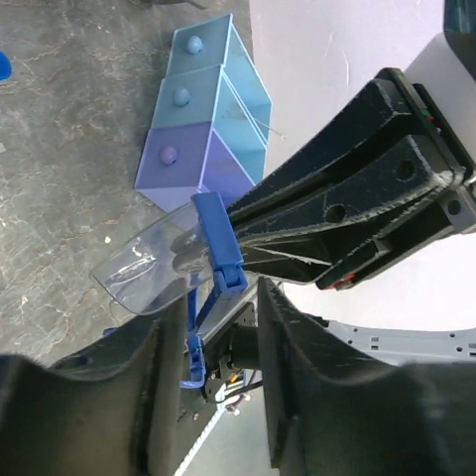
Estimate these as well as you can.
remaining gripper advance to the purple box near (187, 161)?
21.8cm
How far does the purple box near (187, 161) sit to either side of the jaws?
left 3.4cm
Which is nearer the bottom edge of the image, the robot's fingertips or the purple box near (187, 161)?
the robot's fingertips
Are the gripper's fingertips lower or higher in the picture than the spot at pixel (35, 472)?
higher
